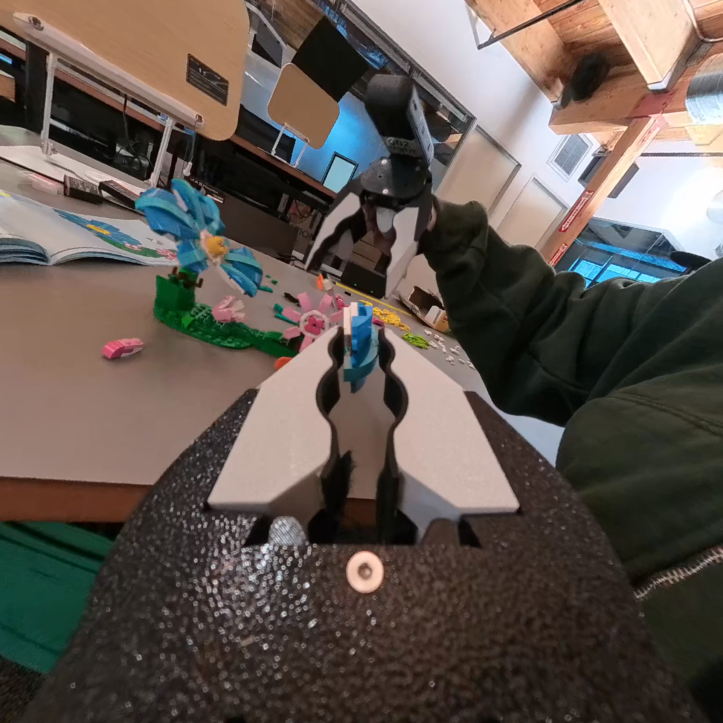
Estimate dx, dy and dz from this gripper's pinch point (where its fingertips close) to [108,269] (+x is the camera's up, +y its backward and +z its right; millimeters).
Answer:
(79, -156, -257)

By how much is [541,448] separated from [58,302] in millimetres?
586

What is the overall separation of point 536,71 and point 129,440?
525.9 cm

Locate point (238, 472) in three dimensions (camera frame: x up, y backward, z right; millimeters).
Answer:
(-25, -70, -28)

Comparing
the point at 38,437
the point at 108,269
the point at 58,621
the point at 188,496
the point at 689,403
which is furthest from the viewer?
the point at 58,621

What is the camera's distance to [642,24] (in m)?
2.502

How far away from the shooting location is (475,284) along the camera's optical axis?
1.324ft

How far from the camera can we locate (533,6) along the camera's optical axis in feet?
10.499

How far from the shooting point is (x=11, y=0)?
0.349 meters

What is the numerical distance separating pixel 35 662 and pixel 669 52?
4.936 meters

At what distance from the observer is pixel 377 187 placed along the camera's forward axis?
13.09 inches

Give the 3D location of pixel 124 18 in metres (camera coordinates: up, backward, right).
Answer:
(0.477, -0.422, -0.330)

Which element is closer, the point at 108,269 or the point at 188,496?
the point at 188,496

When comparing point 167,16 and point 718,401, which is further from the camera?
point 167,16

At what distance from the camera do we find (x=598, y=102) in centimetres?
344.9

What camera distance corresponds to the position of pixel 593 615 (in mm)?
48

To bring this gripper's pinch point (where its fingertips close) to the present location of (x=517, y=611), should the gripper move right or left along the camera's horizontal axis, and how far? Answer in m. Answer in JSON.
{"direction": "right", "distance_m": 0.023}

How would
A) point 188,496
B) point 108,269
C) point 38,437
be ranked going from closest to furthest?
point 188,496, point 38,437, point 108,269

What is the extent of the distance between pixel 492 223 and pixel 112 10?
16.320ft

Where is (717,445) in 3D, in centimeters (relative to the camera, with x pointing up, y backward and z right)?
(-4.9, -17.8, 20.9)

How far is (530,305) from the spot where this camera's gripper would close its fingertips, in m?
0.337

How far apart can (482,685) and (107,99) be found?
2044mm

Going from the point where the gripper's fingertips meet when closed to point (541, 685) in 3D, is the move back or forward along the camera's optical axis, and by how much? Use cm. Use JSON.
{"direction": "back", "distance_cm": 11.3}

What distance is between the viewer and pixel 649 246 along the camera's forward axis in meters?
4.543

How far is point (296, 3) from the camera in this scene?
2993 mm

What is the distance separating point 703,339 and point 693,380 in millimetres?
48

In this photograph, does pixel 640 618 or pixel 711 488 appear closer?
pixel 640 618
